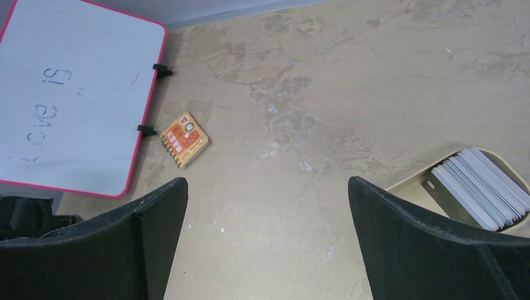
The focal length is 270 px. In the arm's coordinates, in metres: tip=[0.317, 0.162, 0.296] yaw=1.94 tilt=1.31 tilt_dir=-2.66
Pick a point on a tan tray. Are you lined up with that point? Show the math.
Tan tray: pixel (409, 190)
Where the gripper would land if lowered vertically: (345, 233)
Error right in the picture: about 0.095 m
Error up in the picture: about 0.054 m
Picture right, in the arm's axes = (cos(yaw), sin(yaw)) = (cos(1.94), sin(1.94)) = (-0.361, 0.933)
Picture up, in the arm's axes = (-sin(yaw), cos(yaw)) = (-0.933, -0.361)
Move = error right * picture right + error up * picture up = 0.095 * (-0.361, 0.933) + 0.054 * (-0.933, -0.361) = (-0.085, 0.069) m
Goal = tip + move = (0.317, 0.162) + (-0.085, 0.069) = (0.232, 0.231) m
Length of the move = sqrt((-0.085)^2 + 0.069^2) = 0.109 m
Lined up (within 0.02 m)? 0.109 >= 0.02, so no
